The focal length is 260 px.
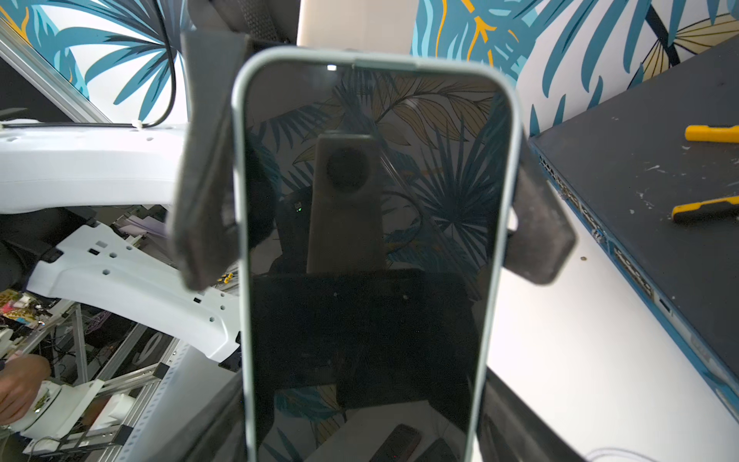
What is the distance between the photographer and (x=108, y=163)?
7.42 inches

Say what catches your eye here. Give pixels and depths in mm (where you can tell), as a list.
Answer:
- dark box (640, 160): 316 mm
- phone (368, 240)

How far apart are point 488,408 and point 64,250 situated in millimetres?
350

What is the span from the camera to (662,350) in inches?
9.27

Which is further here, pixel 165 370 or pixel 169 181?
pixel 165 370

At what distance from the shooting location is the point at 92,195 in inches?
7.85

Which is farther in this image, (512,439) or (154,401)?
(154,401)

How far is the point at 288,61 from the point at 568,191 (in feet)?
1.440

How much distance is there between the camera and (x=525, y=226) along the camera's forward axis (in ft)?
0.229

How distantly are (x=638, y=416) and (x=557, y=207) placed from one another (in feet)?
0.939

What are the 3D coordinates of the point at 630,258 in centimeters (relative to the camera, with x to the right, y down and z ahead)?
(26.7, 2.9, 25.9)

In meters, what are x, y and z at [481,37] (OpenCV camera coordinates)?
(0.177, -0.266, 0.390)

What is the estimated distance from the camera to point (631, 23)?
1.211 feet

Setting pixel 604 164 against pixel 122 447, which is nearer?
pixel 604 164

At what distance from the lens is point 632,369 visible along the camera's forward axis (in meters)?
0.238

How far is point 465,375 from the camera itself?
0.077m

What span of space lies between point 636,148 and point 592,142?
0.051 m

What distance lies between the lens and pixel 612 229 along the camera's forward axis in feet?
0.935
